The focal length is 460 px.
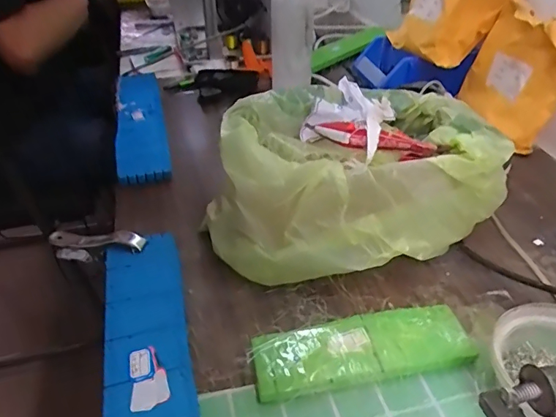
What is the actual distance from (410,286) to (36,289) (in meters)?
1.594

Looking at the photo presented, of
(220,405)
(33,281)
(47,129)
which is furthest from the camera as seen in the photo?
(33,281)

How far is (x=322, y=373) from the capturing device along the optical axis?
35.8 cm

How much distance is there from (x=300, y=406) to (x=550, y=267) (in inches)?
12.07

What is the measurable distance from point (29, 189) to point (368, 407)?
846 millimetres

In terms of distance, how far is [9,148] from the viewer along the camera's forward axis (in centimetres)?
86.3

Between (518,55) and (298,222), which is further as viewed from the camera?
(518,55)

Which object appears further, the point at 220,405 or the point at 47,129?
the point at 47,129

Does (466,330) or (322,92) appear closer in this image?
(466,330)

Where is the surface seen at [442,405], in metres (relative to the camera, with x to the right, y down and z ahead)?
(0.126, 0.151, 0.352)

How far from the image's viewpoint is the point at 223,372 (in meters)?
0.377

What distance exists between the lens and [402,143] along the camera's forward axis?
1.479 ft

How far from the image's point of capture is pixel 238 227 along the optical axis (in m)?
0.440

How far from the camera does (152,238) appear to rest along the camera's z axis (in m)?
0.493

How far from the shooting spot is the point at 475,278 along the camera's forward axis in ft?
1.525

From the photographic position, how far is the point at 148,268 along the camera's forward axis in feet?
1.500

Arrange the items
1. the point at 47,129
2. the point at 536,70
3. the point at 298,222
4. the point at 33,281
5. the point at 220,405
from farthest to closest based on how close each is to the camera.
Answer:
the point at 33,281 → the point at 47,129 → the point at 536,70 → the point at 298,222 → the point at 220,405

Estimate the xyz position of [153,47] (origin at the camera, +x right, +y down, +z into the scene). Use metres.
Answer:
(-0.290, -0.377, 1.071)

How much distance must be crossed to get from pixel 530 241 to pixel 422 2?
413 mm

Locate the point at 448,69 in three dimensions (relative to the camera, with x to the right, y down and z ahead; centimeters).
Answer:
(26.1, -21.4, 70.3)

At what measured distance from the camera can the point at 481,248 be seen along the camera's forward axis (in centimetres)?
48.6

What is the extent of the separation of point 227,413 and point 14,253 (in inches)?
60.01

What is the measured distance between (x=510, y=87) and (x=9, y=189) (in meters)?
0.921
